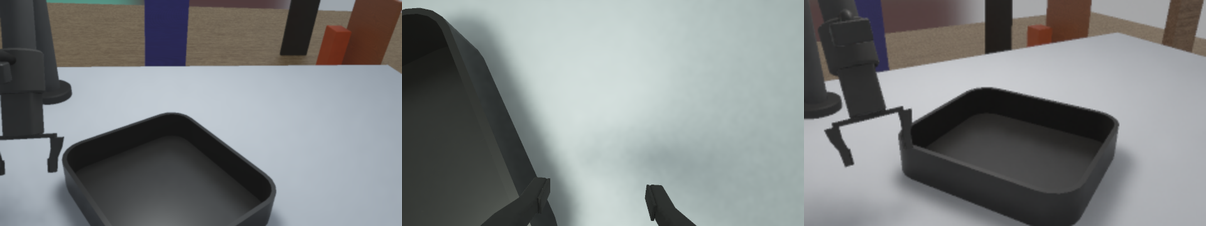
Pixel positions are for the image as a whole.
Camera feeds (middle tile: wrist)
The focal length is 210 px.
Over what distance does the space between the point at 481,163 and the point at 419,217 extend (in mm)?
70

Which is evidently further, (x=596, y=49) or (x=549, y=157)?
(x=596, y=49)

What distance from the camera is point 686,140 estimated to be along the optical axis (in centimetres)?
20.8

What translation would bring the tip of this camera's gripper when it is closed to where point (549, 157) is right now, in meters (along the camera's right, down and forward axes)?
(-0.050, -0.004, 0.074)

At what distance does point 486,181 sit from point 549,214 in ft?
0.236

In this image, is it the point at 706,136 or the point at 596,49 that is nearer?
the point at 706,136

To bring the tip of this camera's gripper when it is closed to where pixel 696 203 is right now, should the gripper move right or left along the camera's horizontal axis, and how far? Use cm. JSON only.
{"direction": "right", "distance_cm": 8.8}

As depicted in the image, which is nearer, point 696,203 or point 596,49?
point 696,203

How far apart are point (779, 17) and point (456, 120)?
1.239 ft

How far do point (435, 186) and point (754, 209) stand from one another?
297 mm

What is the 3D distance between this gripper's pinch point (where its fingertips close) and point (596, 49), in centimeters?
16.2

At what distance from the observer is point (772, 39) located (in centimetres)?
23.6

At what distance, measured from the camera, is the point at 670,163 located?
202mm

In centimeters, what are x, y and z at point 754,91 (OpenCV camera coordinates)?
(15.8, -2.3, 21.9)

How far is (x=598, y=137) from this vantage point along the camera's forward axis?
212 millimetres

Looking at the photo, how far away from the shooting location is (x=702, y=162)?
201 mm

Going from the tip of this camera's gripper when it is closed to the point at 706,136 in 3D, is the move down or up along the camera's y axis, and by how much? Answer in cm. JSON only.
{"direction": "up", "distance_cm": 2.6}

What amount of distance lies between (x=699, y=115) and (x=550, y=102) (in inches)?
6.15

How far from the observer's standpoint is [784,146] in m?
0.202

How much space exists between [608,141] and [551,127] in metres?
0.062

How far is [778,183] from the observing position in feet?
0.632

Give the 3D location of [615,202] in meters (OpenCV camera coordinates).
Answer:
(0.011, 0.083, 0.194)

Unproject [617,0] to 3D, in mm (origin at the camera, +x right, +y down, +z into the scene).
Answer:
(18, -139, 261)

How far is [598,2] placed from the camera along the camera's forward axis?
26.2 centimetres

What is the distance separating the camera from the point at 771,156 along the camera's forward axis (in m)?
0.200
